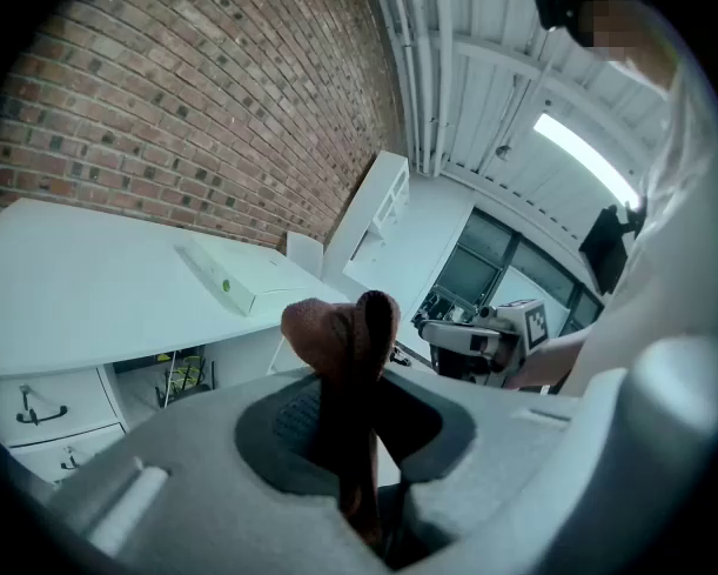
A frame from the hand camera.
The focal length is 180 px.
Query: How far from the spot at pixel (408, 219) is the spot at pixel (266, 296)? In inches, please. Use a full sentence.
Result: The spot at pixel (408, 219) lies at a distance from the spot at pixel (266, 296) of about 102.3 in.
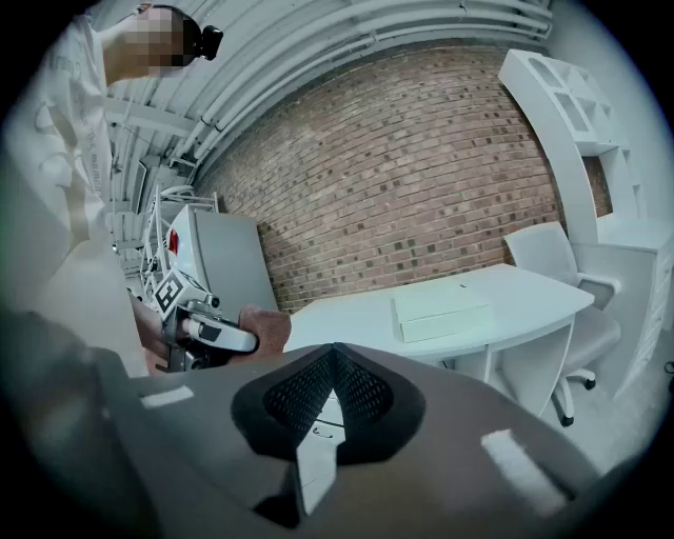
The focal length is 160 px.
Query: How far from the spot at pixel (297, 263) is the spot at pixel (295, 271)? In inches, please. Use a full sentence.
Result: The spot at pixel (297, 263) lies at a distance from the spot at pixel (295, 271) of about 2.4 in.
